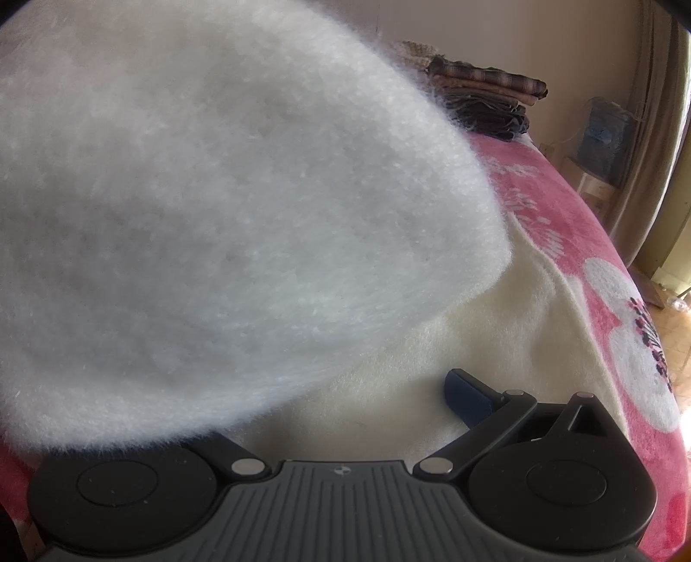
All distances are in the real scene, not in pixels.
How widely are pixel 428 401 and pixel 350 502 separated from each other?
0.312 feet

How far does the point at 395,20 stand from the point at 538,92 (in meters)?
1.09

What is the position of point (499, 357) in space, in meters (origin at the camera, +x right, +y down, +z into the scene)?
(0.079, 0.031, 0.149)

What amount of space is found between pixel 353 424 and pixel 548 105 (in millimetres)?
1777

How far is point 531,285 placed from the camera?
17.8 centimetres

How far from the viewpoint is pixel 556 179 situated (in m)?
0.43

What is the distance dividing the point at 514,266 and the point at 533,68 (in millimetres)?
1610

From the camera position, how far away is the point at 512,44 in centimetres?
101.9

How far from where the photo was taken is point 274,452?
0.12 metres

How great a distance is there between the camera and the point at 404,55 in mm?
519

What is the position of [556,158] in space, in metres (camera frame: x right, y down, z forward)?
(1.141, -0.735, 1.329)

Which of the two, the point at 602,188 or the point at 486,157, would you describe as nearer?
the point at 486,157

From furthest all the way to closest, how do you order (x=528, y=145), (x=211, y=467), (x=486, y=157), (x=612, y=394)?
1. (x=528, y=145)
2. (x=486, y=157)
3. (x=612, y=394)
4. (x=211, y=467)

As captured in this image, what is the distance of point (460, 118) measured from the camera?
22.85 inches

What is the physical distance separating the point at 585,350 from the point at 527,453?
12.4 cm

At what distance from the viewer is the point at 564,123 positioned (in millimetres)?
1188

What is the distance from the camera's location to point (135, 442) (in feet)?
0.20

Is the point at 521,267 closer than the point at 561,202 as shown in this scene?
Yes

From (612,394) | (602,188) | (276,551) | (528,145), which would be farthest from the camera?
(602,188)

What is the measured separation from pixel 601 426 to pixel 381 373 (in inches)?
3.86

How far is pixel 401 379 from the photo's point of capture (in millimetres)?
142

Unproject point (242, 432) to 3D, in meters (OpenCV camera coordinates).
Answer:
(-0.042, 0.057, 0.123)

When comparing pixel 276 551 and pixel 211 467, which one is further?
pixel 211 467
